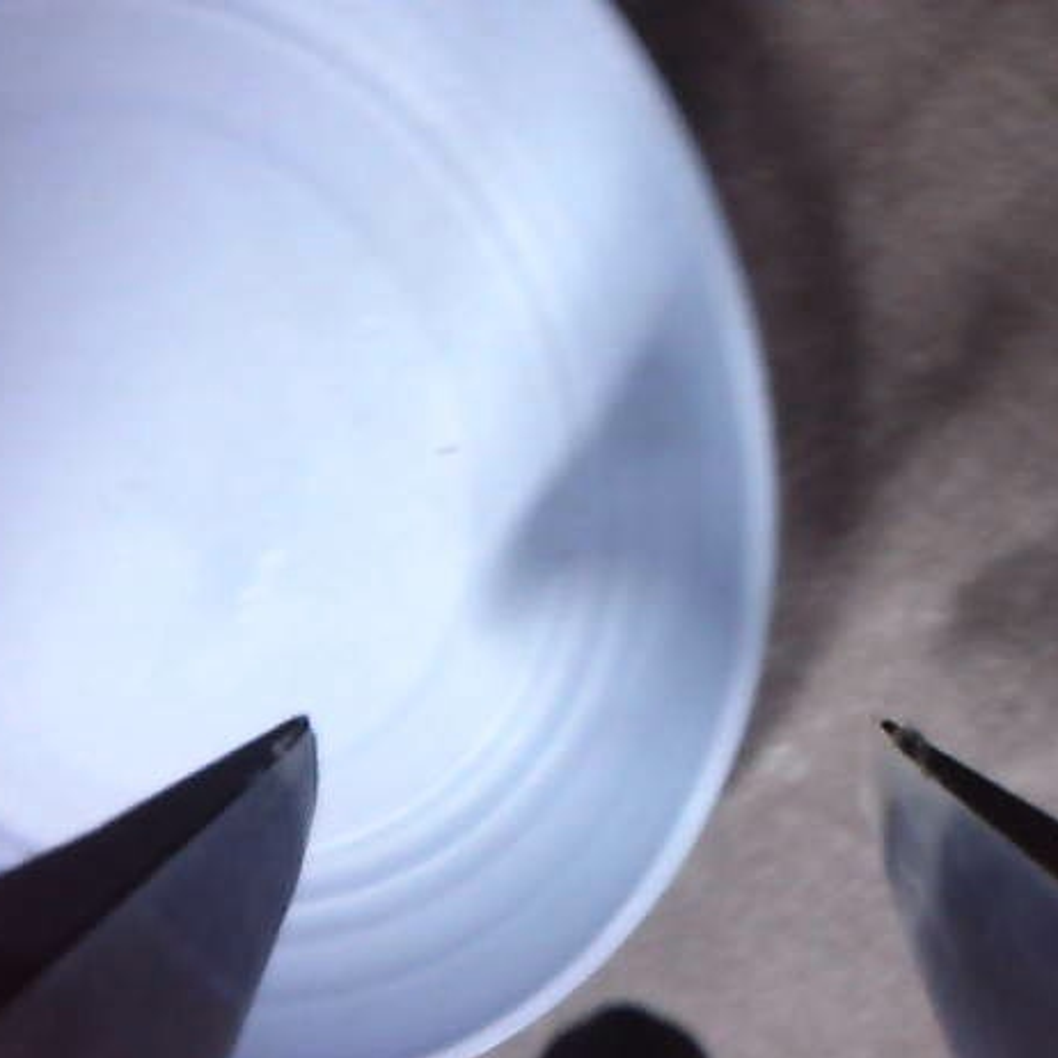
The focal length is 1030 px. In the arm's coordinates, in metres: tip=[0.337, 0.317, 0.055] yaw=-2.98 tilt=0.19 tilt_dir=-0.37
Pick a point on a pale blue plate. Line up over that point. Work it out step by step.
Pale blue plate: at (202, 461)
Spot straight below the gripper: (644, 705)
Gap right in the picture ≈ -0.069 m
Gap up in the picture ≈ 0.030 m
Picture right, in the arm's axes = (cos(yaw), sin(yaw)) = (cos(-2.98), sin(-2.98)) = (-0.987, -0.161)
Picture up, in the arm's axes = (-sin(yaw), cos(yaw)) = (0.161, -0.987)
Move = gap right · picture right + gap up · picture up = -0.069 · (-0.987, -0.161) + 0.030 · (0.161, -0.987) = (0.073, -0.019) m
New position = tip + move = (0.337, 0.317) + (0.073, -0.019) = (0.410, 0.298) m
Length of the move = √(0.073² + (-0.019)²) = 0.075 m
Lined up before the move (within 0.02 m)? 0.075 ≥ 0.02, so no
